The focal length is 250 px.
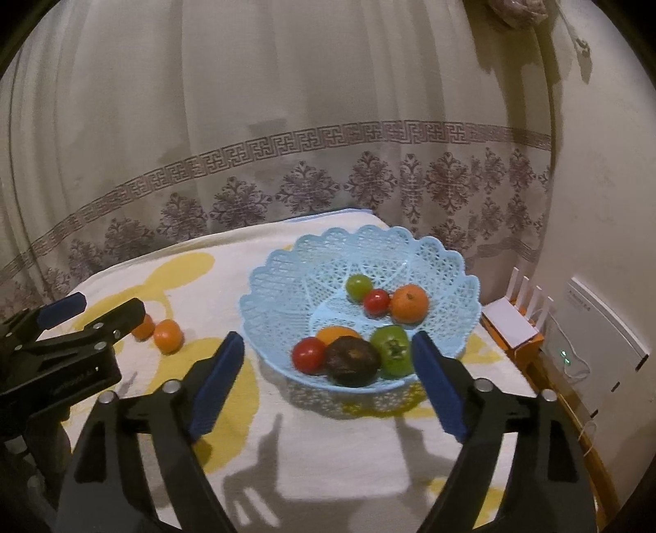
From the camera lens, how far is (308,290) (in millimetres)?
285

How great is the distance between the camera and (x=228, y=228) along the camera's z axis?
564mm

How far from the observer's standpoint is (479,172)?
57.5cm

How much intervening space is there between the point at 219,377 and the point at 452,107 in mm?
585

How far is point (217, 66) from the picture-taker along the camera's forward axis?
36.1 cm

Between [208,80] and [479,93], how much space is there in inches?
26.21

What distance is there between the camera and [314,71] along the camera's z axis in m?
0.413

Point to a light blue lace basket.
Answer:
(287, 279)

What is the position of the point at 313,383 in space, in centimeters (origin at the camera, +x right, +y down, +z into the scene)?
(-0.7, 6.9, 14.2)

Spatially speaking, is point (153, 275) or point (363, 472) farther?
point (153, 275)

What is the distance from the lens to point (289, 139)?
486mm

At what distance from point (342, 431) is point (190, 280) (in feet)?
1.108

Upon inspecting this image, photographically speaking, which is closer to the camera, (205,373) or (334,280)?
(205,373)

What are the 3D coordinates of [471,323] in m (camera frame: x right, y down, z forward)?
(0.110, 0.041, 0.163)

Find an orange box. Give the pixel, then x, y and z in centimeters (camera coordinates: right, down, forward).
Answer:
(526, 354), at (73.3, 31.2, 66.0)

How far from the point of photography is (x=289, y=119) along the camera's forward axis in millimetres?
462

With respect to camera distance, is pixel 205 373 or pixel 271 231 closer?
pixel 205 373

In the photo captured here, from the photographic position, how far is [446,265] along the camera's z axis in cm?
24.0

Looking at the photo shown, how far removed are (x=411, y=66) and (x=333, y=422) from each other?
57.8cm
